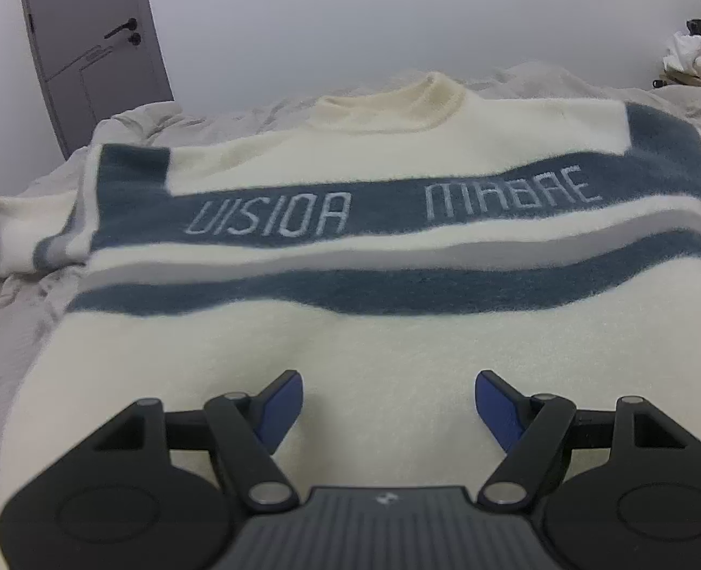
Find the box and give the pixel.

This photo doesn't show any box.

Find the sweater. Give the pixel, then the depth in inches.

(383, 294), 8.2 inches

